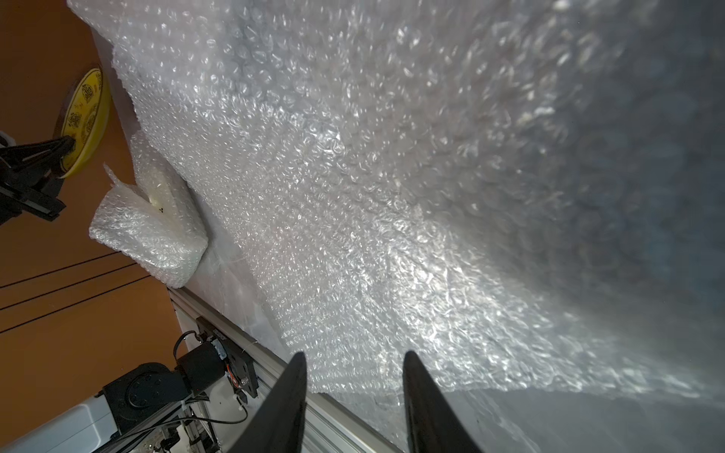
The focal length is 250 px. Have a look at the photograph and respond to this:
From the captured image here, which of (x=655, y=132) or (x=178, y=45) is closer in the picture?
(x=655, y=132)

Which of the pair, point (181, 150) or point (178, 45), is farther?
point (181, 150)

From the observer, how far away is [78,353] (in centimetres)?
53.4

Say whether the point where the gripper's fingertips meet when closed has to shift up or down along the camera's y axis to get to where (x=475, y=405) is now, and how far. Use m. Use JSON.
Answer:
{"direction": "down", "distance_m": 0.050}

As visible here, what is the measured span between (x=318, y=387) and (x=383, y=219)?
0.204m

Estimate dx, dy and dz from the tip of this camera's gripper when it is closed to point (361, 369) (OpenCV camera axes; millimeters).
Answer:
(4, 63, 115)

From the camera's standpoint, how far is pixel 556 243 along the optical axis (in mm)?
104

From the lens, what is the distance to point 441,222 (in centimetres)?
13.0

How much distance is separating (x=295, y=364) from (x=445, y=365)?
10.9 cm

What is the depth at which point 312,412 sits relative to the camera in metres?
0.298

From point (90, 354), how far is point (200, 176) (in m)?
0.574

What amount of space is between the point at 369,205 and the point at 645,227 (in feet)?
0.375

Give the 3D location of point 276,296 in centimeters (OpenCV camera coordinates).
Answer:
(-8.3, 7.3, 26.8)

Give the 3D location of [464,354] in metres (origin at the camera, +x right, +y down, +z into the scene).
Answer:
(0.062, 0.071, 0.146)

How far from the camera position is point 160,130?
0.230 metres

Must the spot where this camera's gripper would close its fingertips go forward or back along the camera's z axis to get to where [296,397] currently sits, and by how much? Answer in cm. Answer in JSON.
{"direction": "back", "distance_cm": 1.7}

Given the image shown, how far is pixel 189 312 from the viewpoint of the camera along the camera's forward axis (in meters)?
0.572

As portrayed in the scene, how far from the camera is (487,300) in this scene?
0.422ft

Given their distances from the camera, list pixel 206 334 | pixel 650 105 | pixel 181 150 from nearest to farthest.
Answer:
pixel 650 105, pixel 181 150, pixel 206 334

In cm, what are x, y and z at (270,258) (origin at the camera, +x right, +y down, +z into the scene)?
(-8.6, 3.5, 25.7)

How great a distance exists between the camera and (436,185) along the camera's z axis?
123 mm

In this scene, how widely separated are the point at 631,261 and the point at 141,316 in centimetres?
83.3

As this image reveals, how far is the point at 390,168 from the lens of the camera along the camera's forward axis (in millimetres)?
136

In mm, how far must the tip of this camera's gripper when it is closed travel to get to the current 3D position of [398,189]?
84

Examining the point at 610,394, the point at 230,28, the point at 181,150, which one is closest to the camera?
the point at 610,394

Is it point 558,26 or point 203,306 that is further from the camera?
point 203,306
